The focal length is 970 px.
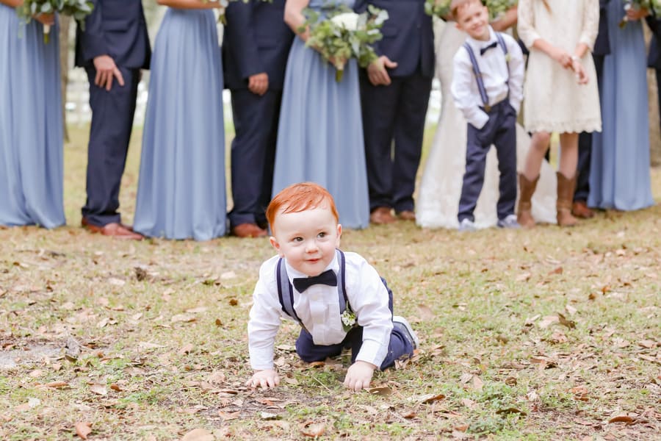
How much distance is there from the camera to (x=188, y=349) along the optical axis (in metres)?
4.47

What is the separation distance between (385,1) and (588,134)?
2292 millimetres

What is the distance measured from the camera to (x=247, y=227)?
8023 millimetres

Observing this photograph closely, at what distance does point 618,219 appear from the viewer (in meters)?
8.59

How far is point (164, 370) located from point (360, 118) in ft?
15.0

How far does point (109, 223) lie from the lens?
791cm

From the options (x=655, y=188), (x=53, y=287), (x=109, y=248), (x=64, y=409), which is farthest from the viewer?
(x=655, y=188)

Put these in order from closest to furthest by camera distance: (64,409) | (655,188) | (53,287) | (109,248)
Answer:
(64,409) < (53,287) < (109,248) < (655,188)

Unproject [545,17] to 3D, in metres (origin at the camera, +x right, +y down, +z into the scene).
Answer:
(1.77, -1.68, 8.02)

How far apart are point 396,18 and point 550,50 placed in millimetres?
1340

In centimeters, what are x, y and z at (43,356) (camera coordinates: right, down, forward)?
(-129, 61, 436)

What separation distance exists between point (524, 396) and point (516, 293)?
1.85 m

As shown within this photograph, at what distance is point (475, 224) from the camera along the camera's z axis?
334 inches

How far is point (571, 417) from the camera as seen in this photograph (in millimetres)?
3568

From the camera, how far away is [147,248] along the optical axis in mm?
7355

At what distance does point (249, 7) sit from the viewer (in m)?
7.82

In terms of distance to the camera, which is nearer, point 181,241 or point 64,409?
point 64,409

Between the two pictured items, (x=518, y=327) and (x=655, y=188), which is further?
(x=655, y=188)

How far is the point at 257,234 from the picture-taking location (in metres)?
8.02

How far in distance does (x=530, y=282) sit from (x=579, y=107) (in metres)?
2.66

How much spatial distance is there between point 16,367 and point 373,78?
194 inches

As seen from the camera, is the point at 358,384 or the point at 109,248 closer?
the point at 358,384

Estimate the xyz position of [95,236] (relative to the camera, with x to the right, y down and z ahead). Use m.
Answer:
(-1.86, 0.12, 7.66)
